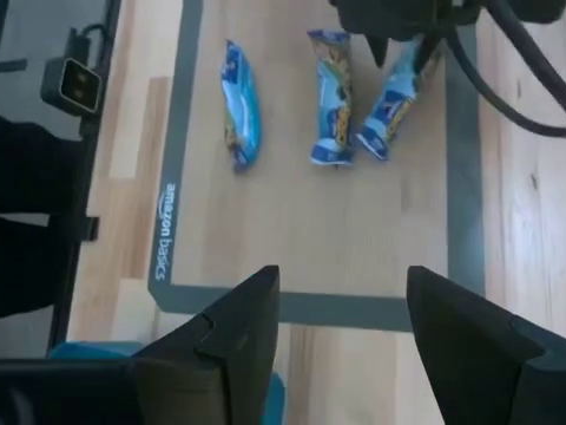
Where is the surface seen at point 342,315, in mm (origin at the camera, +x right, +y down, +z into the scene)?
(49, 85, 312)

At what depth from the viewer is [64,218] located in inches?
16.28

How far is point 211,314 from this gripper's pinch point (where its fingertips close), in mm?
46

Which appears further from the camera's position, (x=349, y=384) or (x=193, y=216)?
(x=193, y=216)

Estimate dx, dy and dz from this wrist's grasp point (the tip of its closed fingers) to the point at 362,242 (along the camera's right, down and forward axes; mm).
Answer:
(50, 6, 210)

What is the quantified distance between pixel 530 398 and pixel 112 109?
0.459 m

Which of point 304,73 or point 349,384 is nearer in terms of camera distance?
point 349,384

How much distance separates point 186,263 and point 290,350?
0.126 m

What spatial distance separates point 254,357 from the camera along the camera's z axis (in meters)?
0.075

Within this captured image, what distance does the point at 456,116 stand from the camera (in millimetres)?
313

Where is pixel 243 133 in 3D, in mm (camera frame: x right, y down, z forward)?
(-35, -70, 346)

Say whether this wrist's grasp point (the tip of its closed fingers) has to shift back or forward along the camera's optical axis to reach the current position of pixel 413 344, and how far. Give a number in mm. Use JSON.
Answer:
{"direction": "forward", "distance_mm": 183}

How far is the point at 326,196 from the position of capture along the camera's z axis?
13.22 inches

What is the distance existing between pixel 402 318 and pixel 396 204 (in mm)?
92

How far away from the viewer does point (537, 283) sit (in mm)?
272

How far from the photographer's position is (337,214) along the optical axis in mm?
329

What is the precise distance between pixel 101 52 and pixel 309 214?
1.028 feet

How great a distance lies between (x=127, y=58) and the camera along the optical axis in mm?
438

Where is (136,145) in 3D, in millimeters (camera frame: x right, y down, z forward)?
(-153, -70, 411)

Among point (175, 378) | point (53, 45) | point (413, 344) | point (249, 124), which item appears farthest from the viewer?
point (53, 45)

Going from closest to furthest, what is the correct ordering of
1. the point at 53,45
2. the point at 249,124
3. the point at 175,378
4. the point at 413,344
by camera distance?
1. the point at 175,378
2. the point at 413,344
3. the point at 249,124
4. the point at 53,45

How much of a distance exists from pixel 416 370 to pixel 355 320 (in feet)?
0.194

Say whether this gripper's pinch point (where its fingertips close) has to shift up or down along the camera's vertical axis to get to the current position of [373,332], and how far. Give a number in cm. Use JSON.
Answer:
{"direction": "down", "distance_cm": 7.7}

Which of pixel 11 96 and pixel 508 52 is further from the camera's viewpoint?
pixel 11 96

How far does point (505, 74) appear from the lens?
30.7 cm

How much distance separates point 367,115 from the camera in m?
0.337

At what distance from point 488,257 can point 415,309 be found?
22.7 cm
